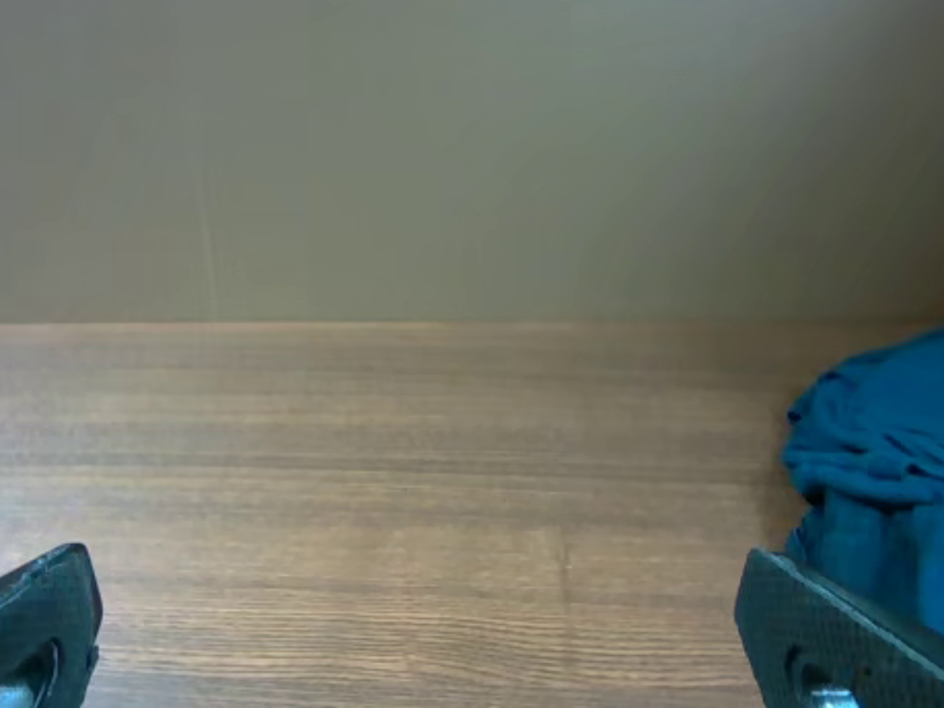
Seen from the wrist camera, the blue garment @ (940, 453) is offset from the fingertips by 26.2 cm right.
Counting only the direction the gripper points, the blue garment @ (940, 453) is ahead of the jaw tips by 21.7 cm.
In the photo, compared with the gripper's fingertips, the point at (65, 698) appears lower.
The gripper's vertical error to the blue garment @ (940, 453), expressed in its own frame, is 12.7 cm down.
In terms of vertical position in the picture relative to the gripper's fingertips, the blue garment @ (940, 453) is further up.
